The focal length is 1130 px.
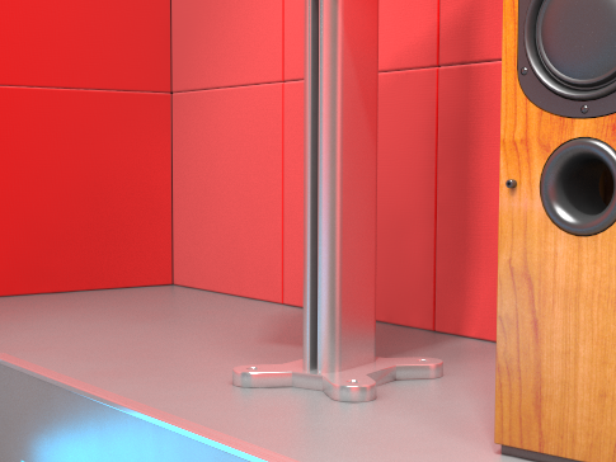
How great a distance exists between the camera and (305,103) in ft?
5.23

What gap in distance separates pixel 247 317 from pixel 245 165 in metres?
0.46

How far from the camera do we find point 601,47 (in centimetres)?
113

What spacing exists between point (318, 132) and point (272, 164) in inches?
37.8

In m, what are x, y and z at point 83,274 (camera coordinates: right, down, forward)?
(-0.56, 0.11, 2.79)

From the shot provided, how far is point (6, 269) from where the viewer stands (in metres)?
2.67

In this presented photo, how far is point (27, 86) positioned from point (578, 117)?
1.78 meters

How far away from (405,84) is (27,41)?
100cm

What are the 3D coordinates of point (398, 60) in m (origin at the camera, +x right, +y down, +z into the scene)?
(0.17, -0.33, 2.21)

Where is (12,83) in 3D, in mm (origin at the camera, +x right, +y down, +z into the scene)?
(-700, -350, 2662)

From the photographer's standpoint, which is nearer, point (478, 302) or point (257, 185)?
point (478, 302)

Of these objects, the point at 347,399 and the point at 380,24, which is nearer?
the point at 347,399

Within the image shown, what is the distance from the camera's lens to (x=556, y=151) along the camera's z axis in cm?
117

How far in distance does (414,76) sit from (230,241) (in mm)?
745

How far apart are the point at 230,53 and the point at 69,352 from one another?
1.03 m

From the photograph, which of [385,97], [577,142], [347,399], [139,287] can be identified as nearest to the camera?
[577,142]

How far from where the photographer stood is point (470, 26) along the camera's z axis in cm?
205

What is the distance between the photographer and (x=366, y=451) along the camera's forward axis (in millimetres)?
1252

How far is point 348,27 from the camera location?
1594 mm

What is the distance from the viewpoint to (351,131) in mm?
1610

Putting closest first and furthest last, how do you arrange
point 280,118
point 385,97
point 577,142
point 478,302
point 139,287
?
point 577,142 < point 478,302 < point 385,97 < point 280,118 < point 139,287

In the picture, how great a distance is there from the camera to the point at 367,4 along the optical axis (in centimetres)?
163

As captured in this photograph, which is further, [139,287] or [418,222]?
[139,287]
